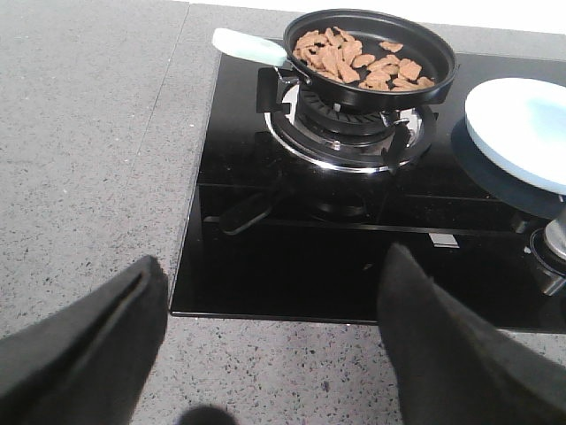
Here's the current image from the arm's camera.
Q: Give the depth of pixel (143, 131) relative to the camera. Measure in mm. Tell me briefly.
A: Looking through the camera, pixel (143, 131) is about 438mm away.
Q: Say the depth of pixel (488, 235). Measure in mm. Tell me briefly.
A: In camera coordinates, pixel (488, 235) has a depth of 374mm.
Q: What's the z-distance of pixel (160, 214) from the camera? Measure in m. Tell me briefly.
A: Measured from the camera, pixel (160, 214) is 0.364m away.
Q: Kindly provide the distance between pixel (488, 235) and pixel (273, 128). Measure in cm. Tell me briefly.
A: Between pixel (488, 235) and pixel (273, 128), the distance is 22.1cm.
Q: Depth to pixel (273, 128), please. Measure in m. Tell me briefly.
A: Measured from the camera, pixel (273, 128) is 0.440m away.
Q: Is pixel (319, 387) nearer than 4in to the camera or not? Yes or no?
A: no
